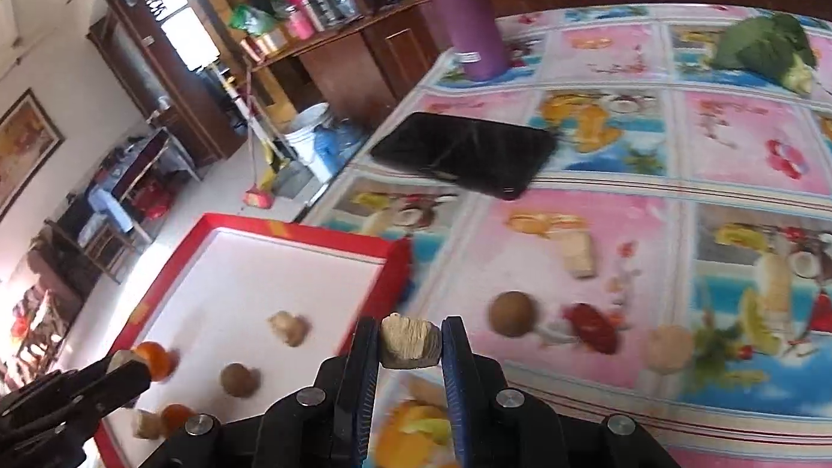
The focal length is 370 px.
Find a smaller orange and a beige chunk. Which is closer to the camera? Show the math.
Smaller orange: pixel (160, 361), depth ~ 24.2 cm
Beige chunk: pixel (410, 341), depth ~ 10.9 cm
Comparison: 10.9 < 24.2
Answer: beige chunk
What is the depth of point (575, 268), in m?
0.18
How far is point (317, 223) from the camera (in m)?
0.33
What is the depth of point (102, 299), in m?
2.63
